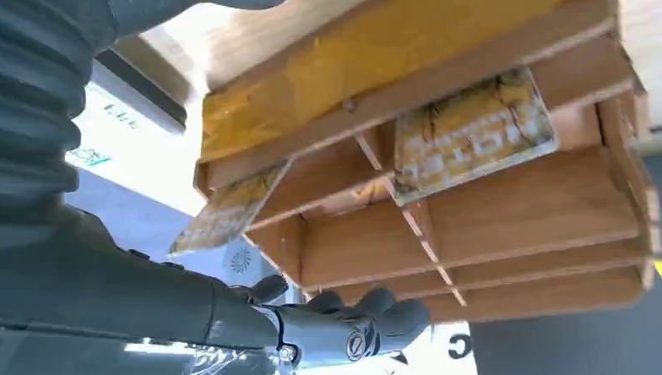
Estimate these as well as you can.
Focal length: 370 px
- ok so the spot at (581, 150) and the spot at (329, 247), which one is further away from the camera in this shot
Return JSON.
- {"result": "spot at (329, 247)"}
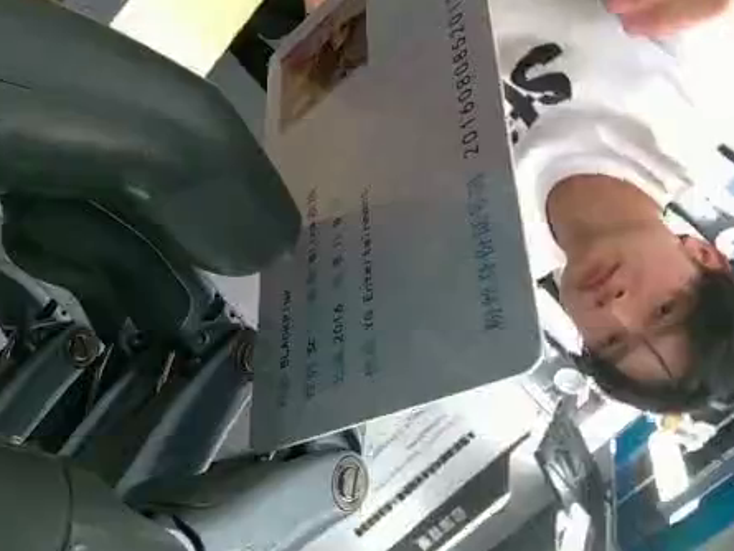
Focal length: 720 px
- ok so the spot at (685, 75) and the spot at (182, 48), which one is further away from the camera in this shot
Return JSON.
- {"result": "spot at (685, 75)"}
